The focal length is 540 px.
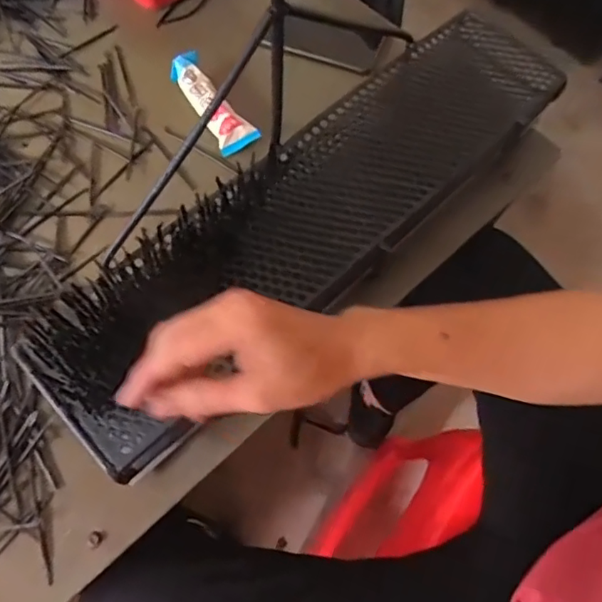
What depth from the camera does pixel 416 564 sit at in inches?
19.22

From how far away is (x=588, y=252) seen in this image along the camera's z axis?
1289 millimetres

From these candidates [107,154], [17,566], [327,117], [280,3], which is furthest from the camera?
[107,154]

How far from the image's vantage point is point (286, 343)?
0.298 metres

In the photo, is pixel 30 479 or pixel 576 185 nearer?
pixel 30 479

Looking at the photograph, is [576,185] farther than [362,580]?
Yes

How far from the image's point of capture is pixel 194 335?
29.5 cm

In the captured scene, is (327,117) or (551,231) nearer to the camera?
(327,117)

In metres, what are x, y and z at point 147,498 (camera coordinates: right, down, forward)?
(-0.140, 0.179, 0.491)

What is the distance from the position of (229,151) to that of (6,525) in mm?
438

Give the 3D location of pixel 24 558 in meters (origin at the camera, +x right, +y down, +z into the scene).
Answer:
(-0.237, 0.221, 0.458)

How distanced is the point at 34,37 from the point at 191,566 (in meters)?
0.666

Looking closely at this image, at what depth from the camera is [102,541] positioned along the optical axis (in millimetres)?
472

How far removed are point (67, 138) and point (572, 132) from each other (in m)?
1.311

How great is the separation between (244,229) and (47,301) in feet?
0.696

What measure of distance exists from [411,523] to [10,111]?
2.314 feet

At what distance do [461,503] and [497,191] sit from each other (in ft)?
1.163

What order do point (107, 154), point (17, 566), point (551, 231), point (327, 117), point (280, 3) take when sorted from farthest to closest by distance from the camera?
1. point (551, 231)
2. point (107, 154)
3. point (327, 117)
4. point (17, 566)
5. point (280, 3)

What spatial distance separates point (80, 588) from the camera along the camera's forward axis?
45.4 cm

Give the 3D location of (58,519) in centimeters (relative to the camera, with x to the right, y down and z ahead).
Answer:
(-21.4, 19.3, 47.2)

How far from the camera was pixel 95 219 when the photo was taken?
0.580 m

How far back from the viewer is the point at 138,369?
298mm

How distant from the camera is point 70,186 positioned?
594mm
